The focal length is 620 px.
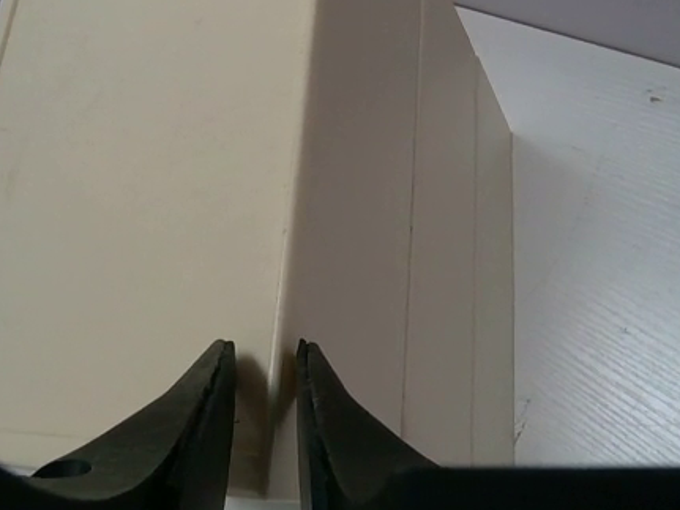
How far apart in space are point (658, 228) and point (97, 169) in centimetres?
28.9

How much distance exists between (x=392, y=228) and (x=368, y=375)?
1.95 inches

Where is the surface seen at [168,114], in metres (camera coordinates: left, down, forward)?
(0.053, -0.043, 0.189)

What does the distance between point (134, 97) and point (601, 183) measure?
0.892 ft

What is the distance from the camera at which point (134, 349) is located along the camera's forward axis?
0.16 meters

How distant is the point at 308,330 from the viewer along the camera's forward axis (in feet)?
0.48

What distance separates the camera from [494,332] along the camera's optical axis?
31.3 cm

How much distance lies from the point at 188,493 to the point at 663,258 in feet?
1.06

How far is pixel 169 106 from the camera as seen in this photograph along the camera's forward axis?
190 mm

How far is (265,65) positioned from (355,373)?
89 millimetres

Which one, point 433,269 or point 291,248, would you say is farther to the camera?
point 433,269

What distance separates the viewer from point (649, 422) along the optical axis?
1.028 feet

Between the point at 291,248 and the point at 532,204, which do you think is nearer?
the point at 291,248

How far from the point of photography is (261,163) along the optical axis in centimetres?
16.1

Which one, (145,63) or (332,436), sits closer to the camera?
(332,436)

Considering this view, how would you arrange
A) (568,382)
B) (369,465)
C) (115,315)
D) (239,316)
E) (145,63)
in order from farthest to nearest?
(568,382), (145,63), (115,315), (239,316), (369,465)

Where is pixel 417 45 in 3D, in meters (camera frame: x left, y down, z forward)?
(-0.028, -0.077, 0.234)

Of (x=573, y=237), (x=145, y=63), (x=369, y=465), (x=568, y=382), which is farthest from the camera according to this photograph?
(x=573, y=237)

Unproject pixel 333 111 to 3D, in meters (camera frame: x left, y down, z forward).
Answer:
(0.002, -0.039, 0.172)

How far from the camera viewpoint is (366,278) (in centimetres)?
17.7

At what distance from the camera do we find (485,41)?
435 millimetres

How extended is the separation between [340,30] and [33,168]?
0.12 m

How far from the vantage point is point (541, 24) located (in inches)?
16.36
